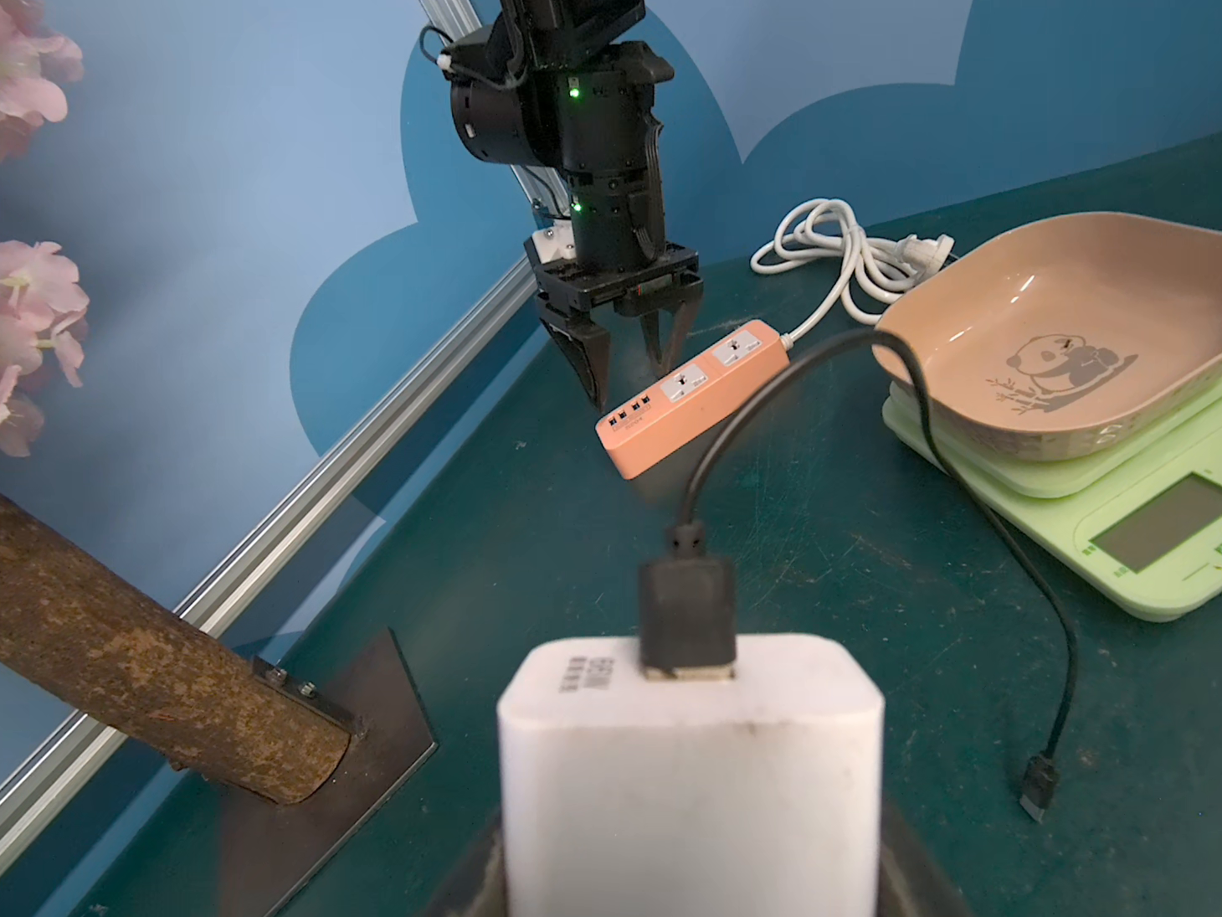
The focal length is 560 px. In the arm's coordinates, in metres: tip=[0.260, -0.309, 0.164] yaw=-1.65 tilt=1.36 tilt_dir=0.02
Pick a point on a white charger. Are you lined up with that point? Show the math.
White charger: at (692, 790)
Spot straight below the gripper: (689, 791)
Offset right in the picture ≈ 0.014 m
Offset up in the picture ≈ -0.014 m
Picture right, in the arm's axes = (cos(yaw), sin(yaw)) = (cos(-1.65), sin(-1.65)) = (-0.079, -0.997)
Picture up, in the arm's axes = (-sin(yaw), cos(yaw)) = (0.997, -0.079)
Move = offset right × picture right + offset up × picture up = 0.014 × (-0.079, -0.997) + (-0.014) × (0.997, -0.079) = (-0.015, -0.013) m
Goal = tip + move = (0.260, -0.309) + (-0.015, -0.013) = (0.245, -0.322) m
Length of the move = √((-0.015)² + (-0.013)²) = 0.01985 m
Lined up (within 0.02 m)? 0.01985 < 0.02, so yes
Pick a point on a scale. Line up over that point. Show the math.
Scale: at (1199, 519)
Spot straight below the gripper: (689, 791)
Offset right in the picture ≈ 0.162 m
Offset up in the picture ≈ 0.117 m
Picture right, in the arm's axes = (cos(yaw), sin(yaw)) = (cos(-1.65), sin(-1.65)) = (-0.079, -0.997)
Picture up, in the arm's axes = (-sin(yaw), cos(yaw)) = (0.997, -0.079)
Move = offset right × picture right + offset up × picture up = 0.162 × (-0.079, -0.997) + 0.117 × (0.997, -0.079) = (0.104, -0.171) m
Goal = tip + move = (0.260, -0.309) + (0.104, -0.171) = (0.364, -0.480) m
Length of the move = √(0.104² + (-0.171)²) = 0.200 m
Lined up before the move (within 0.02 m)? 0.200 ≥ 0.02, so no
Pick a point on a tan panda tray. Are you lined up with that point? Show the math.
Tan panda tray: at (1087, 337)
Spot straight below the gripper: (689, 791)
Offset right in the picture ≈ 0.170 m
Offset up in the picture ≈ 0.216 m
Picture right, in the arm's axes = (cos(yaw), sin(yaw)) = (cos(-1.65), sin(-1.65)) = (-0.079, -0.997)
Picture up, in the arm's axes = (-sin(yaw), cos(yaw)) = (0.997, -0.079)
Move = offset right × picture right + offset up × picture up = 0.170 × (-0.079, -0.997) + 0.216 × (0.997, -0.079) = (0.202, -0.187) m
Goal = tip + move = (0.260, -0.309) + (0.202, -0.187) = (0.462, -0.496) m
Length of the move = √(0.202² + (-0.187)²) = 0.275 m
Lined up (within 0.02 m)? 0.275 ≥ 0.02, so no
